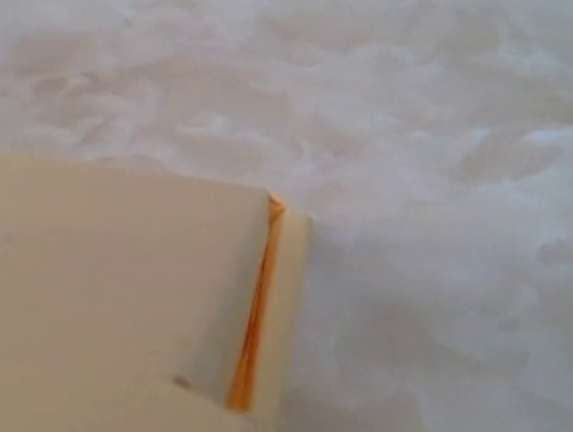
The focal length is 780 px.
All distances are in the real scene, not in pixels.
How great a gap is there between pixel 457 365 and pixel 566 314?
29 mm

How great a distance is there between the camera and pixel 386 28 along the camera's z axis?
0.781ft

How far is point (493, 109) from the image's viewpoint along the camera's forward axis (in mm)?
220

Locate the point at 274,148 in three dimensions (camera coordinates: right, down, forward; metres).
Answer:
(-0.004, -0.017, 0.203)

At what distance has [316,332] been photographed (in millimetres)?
170

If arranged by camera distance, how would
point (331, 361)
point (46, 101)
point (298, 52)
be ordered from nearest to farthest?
point (331, 361) → point (46, 101) → point (298, 52)

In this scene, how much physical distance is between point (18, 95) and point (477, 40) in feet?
0.434

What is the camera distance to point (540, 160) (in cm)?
20.9

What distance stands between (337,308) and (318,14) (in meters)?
0.103

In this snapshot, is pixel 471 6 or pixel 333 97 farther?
pixel 471 6

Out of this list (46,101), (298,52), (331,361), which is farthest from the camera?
(298,52)

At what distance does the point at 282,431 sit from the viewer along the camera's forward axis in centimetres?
15.5

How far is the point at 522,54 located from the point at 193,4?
0.096 meters

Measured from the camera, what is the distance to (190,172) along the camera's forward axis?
0.642 ft

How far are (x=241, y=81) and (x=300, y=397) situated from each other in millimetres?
96

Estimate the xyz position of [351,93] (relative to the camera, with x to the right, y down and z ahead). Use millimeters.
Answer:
(17, -33, 219)

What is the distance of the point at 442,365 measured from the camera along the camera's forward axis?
16.8cm

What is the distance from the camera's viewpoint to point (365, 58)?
228 millimetres

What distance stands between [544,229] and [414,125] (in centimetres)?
4.3

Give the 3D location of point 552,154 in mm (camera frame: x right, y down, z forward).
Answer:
(67, -15, 211)

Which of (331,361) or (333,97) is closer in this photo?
(331,361)

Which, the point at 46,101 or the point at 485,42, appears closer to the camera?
the point at 46,101

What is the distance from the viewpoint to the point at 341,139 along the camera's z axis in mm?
208
